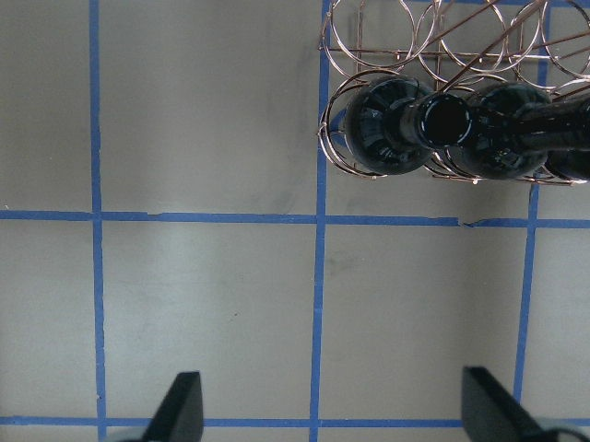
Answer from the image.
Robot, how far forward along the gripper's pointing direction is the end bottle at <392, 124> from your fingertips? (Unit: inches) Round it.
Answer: 5
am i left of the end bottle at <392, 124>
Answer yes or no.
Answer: Yes
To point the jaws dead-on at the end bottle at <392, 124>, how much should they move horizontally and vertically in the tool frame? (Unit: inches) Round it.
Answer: right 2, then up 4
